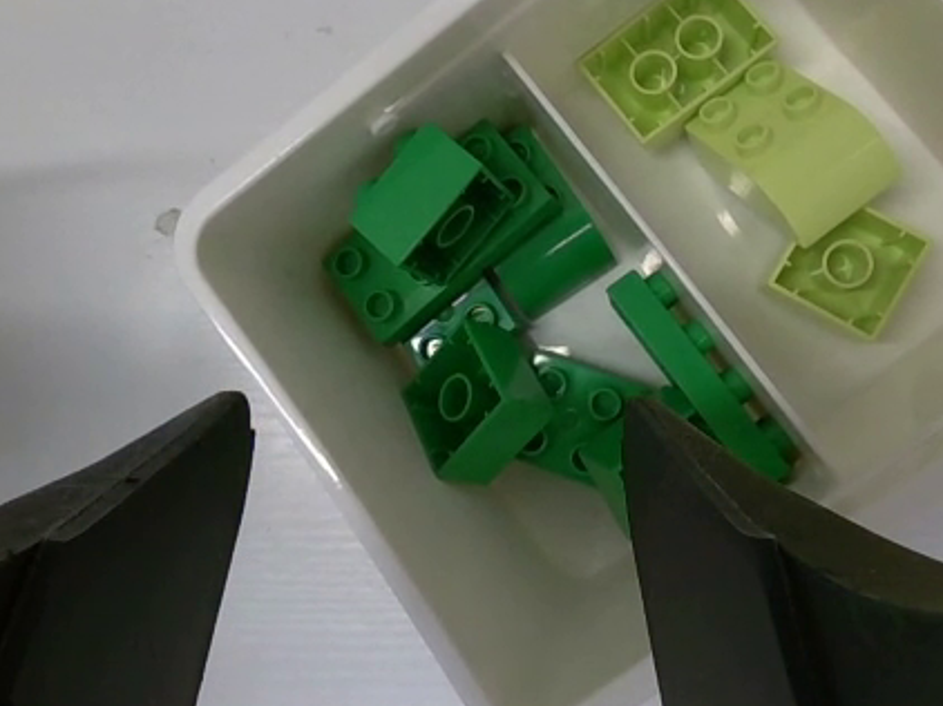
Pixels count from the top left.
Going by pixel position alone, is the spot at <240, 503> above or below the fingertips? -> Below.
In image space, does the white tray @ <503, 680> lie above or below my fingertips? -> Below.
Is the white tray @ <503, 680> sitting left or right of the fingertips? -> Right.
